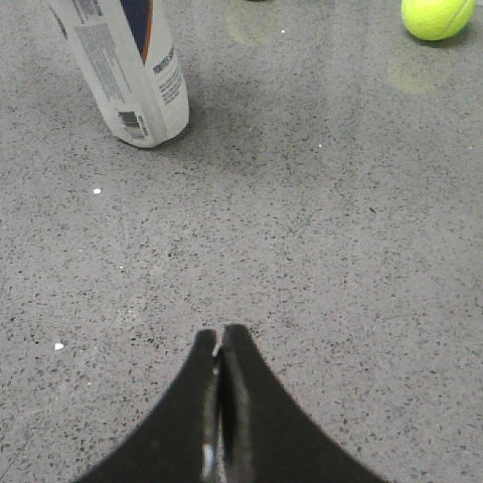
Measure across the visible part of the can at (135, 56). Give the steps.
Real size ≈ 7.3 cm
Endpoints: (86, 81), (171, 40)
Apparent size = sqrt((171 - 86)^2 + (81 - 40)^2) = 94 px
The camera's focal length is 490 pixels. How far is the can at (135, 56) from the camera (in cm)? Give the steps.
Distance from the camera = focal length * real size / apparent size = 490 * 7.3 / 94 = 38.1 cm
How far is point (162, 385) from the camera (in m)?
0.28
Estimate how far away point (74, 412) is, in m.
0.28
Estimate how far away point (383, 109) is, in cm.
44.7
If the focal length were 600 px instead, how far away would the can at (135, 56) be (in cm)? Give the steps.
Distance from the camera = focal length * real size / apparent size = 600 * 7.3 / 94 = 46.6 cm
